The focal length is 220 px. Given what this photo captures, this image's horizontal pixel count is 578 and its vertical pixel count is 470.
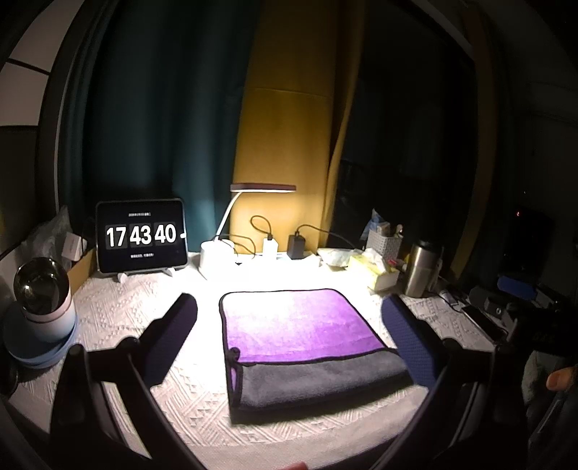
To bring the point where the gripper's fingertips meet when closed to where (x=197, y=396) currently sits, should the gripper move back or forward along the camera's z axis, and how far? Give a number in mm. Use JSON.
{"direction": "forward", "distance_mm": 95}

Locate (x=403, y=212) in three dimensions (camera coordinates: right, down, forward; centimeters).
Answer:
(50.9, -9.1, 88.0)

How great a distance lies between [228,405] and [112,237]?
457mm

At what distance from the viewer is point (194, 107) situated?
46.0cm

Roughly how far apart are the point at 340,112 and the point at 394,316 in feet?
1.93

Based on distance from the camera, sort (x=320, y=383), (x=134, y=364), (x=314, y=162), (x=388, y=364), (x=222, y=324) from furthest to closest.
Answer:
(x=314, y=162) > (x=222, y=324) > (x=388, y=364) > (x=320, y=383) > (x=134, y=364)

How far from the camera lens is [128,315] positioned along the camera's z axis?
12.84 inches

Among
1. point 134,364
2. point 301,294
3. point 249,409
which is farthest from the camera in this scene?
point 301,294

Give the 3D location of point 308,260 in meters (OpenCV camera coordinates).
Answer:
(0.062, 0.083, 0.673)

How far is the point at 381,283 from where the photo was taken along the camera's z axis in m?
0.54

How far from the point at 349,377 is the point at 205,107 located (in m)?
0.66

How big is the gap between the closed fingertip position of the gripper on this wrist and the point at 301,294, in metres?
0.41

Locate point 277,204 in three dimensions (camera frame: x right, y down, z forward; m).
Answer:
(-0.031, -0.082, 0.627)

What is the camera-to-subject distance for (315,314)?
1.490 feet

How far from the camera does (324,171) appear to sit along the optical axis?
601mm

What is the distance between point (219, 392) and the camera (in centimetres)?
24.2

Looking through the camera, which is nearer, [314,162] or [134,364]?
[134,364]

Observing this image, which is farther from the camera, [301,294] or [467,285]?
[467,285]

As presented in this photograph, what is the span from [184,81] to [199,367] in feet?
2.07

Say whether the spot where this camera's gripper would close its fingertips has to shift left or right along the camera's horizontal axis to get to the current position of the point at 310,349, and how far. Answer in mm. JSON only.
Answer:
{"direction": "right", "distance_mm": 40}

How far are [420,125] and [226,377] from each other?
1.16m

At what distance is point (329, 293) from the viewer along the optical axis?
0.54 metres

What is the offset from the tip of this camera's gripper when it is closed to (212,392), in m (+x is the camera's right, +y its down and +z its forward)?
(-0.106, 0.190, 0.109)

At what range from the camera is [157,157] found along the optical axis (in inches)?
19.81

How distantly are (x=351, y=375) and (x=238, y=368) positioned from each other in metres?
0.18

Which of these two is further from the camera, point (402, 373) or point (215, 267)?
point (215, 267)

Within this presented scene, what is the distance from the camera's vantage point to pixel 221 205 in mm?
607
